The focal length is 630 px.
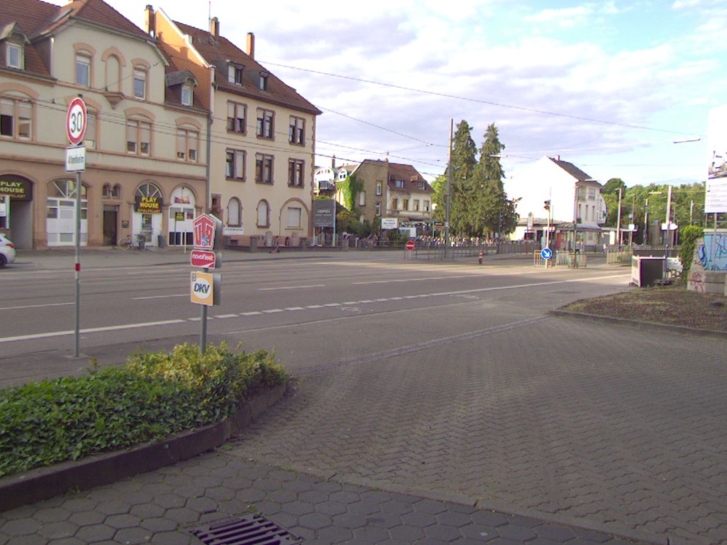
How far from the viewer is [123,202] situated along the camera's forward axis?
37898mm

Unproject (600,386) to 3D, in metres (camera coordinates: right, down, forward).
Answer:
(2.56, 1.20, 7.31)

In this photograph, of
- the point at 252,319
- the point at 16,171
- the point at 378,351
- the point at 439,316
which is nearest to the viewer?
the point at 378,351

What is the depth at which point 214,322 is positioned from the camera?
11.8m

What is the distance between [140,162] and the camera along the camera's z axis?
127 ft

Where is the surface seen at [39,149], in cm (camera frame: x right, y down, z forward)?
(-1801, -658, 3307)

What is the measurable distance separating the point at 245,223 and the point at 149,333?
125 ft

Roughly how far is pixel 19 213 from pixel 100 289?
22.7 meters

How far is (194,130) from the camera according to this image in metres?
42.5

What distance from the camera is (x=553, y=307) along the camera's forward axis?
48.4 ft

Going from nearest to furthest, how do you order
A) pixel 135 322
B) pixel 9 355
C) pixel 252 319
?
pixel 9 355 → pixel 135 322 → pixel 252 319

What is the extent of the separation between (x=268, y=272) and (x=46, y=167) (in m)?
15.5

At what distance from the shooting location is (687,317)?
38.8 feet

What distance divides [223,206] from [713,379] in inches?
1594

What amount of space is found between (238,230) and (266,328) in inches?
1435

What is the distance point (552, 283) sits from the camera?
23869mm

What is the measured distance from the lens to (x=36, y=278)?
58.0ft

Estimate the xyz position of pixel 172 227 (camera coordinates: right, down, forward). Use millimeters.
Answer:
(-12265, -2761, 39072)

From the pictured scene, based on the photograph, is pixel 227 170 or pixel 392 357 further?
pixel 227 170

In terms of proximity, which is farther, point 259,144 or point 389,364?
point 259,144

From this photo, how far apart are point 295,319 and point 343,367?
489 cm

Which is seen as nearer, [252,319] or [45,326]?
[45,326]

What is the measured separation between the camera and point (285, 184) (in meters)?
50.8
